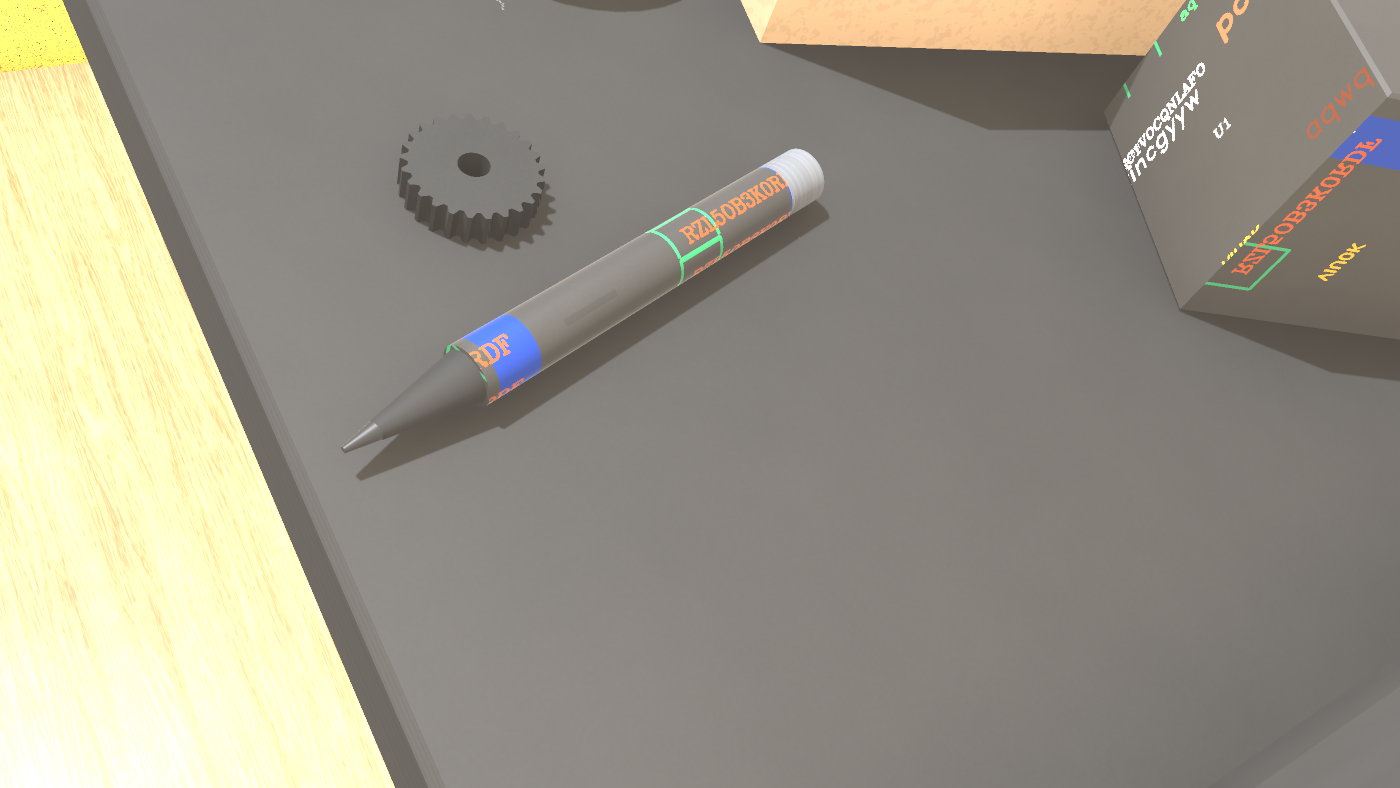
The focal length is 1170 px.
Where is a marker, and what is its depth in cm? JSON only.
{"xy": [598, 296], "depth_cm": 22.8}
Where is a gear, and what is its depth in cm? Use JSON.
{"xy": [470, 178], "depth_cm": 24.3}
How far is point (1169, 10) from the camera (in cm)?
34.7
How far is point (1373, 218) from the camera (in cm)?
27.2
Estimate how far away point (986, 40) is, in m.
0.34
